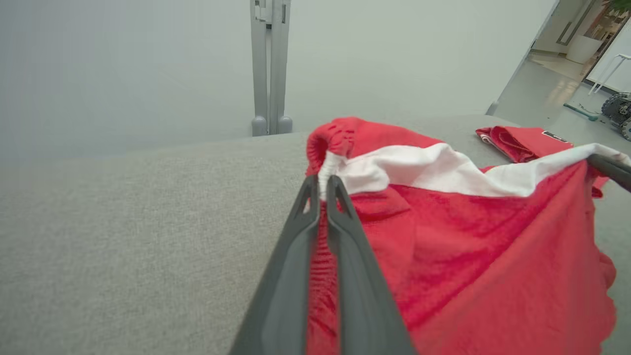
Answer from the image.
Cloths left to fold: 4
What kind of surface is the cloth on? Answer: A plain grey tabletop
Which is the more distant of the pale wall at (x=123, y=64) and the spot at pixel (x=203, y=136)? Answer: spot at pixel (x=203, y=136)
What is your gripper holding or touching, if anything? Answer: My gripper is holding the edge of a red and white cloth.
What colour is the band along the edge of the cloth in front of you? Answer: White
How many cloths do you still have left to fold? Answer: There are 4 cloths left to fold.
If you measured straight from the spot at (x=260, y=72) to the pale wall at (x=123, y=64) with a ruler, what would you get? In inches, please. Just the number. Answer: 10.8
